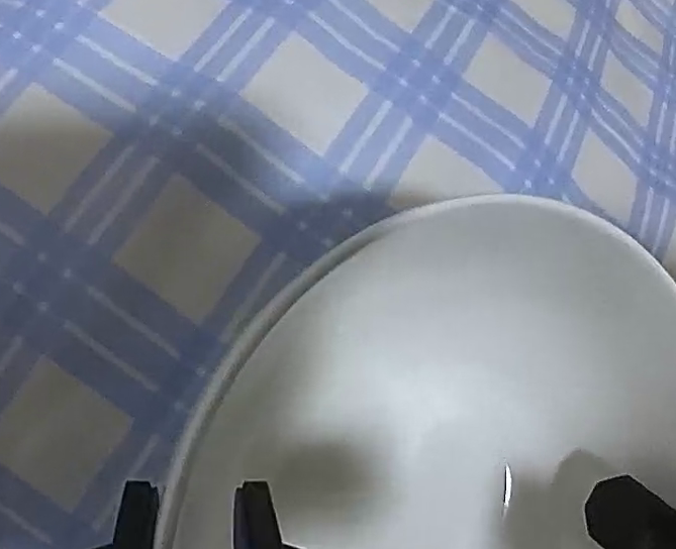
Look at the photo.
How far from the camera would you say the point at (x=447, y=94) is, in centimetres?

19.5

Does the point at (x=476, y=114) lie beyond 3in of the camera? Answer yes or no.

yes

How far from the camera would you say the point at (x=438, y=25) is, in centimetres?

20.3

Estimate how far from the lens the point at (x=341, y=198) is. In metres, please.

0.173

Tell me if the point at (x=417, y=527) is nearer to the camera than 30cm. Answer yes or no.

yes

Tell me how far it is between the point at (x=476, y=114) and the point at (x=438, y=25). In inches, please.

1.4

